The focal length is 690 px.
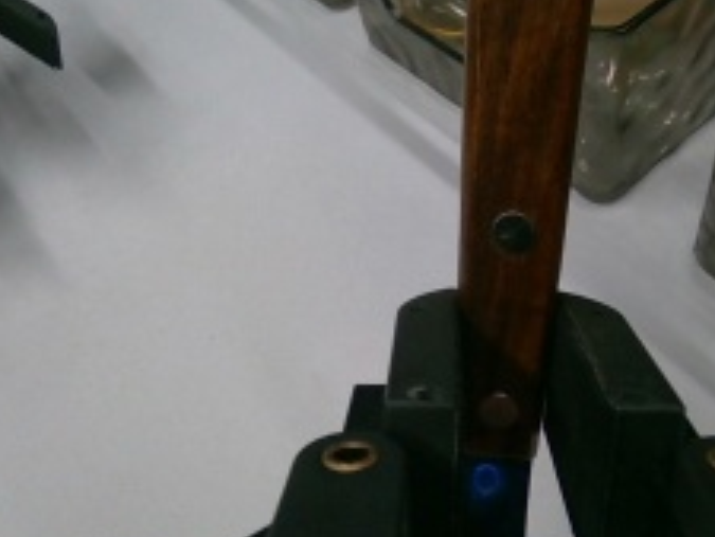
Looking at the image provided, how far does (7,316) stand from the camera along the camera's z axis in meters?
0.30

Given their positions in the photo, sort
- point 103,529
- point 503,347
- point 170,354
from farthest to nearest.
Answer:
point 170,354 > point 103,529 > point 503,347

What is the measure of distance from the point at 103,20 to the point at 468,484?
1.262ft

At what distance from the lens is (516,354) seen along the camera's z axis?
88 millimetres

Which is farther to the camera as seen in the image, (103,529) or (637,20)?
(103,529)

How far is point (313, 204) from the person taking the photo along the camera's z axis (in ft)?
0.93

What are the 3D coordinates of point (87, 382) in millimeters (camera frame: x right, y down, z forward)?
(-100, 43, 268)

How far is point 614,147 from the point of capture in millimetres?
220

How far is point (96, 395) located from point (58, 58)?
159 millimetres

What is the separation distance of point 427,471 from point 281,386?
0.17m

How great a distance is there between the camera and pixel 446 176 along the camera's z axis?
0.27 m

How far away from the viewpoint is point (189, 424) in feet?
0.80

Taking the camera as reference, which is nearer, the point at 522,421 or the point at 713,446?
the point at 713,446

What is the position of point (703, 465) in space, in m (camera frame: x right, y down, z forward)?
(0.033, 0.019, 0.063)

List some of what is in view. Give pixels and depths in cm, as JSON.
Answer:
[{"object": "brown wooden handle", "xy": [529, 138], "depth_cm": 7.9}]

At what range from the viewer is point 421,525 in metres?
0.07

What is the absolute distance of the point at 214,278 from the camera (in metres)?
0.28

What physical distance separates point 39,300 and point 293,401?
0.426 feet
